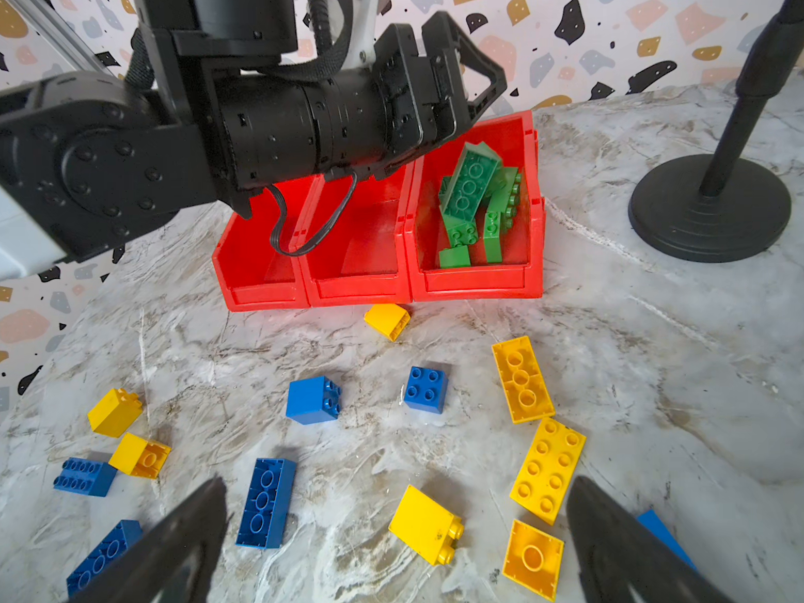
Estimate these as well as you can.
<question>Switching this landscape shot to portrait by rotating it 90 degrees to the left, is the yellow brick seen at x=427, y=526 below or above the short blue brick seen at x=268, y=498?</question>
<answer>above</answer>
<question>To avoid crossing, the arm entering from the image's right edge should take which object, the yellow brick seen at x=427, y=526 or the short blue brick seen at x=268, y=498?</question>
<answer>the yellow brick</answer>
